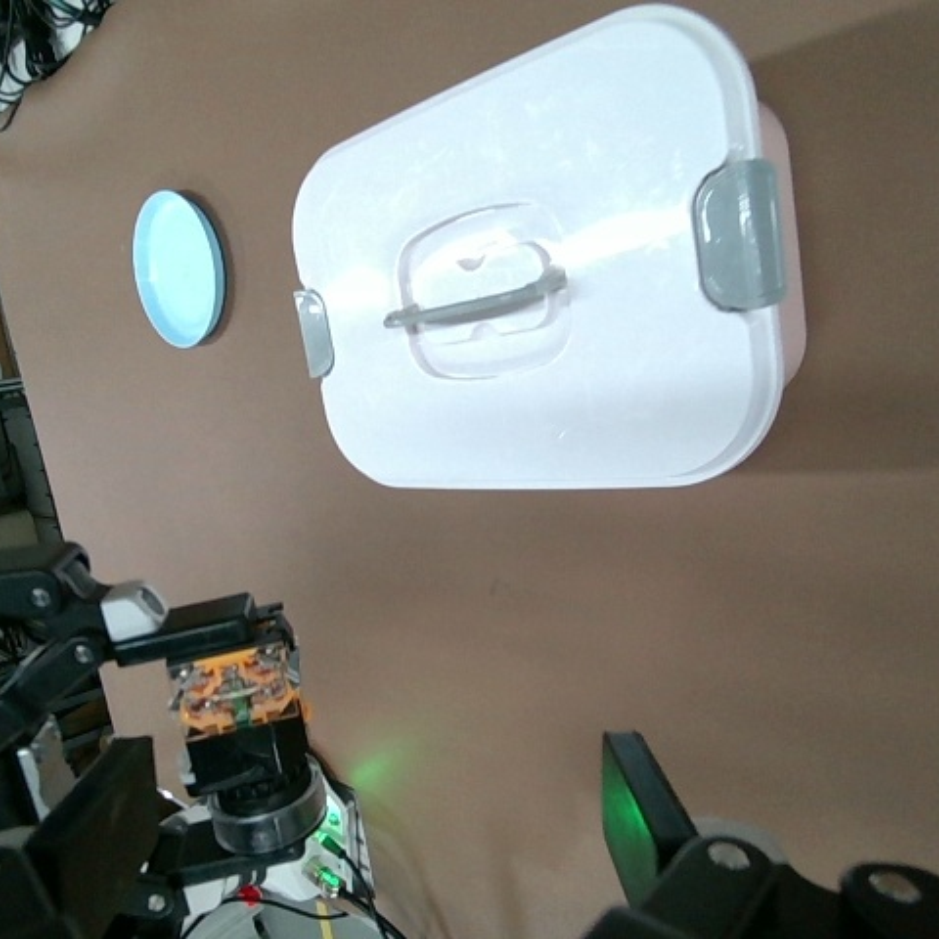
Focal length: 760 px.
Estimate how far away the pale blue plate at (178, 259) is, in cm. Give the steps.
Real size ≈ 18.4 cm
Edges: (171, 191), (188, 347)
Apparent size = √((188 − 171)² + (347 − 191)²) = 157 px
Distance = focal length × real size / apparent size = 760 × 18.4 / 157 = 89.1 cm
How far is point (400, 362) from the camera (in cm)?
50.8
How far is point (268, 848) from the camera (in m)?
0.220
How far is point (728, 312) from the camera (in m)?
0.357
